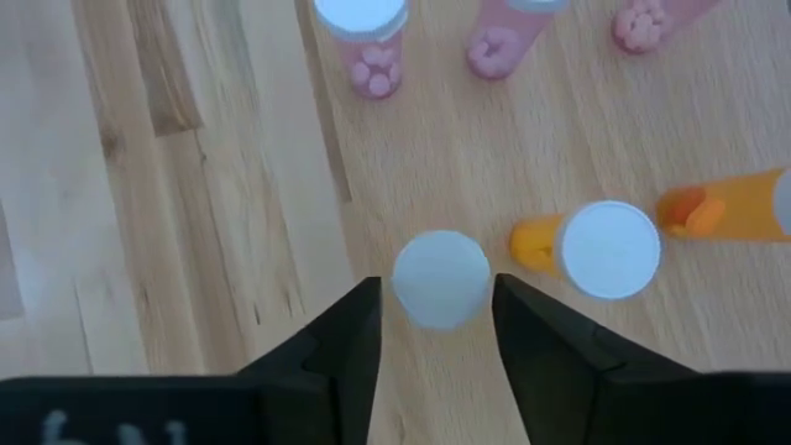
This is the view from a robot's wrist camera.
Operator: In the frame, is the white cap at pixel column 608, row 245 to the right or to the left of the small orange bottle at pixel column 734, row 208?
Robot: left
Operator: Is the white cap at pixel column 608, row 245 too wide to fit between gripper fingers opened all the way to 6 cm?
Robot: no
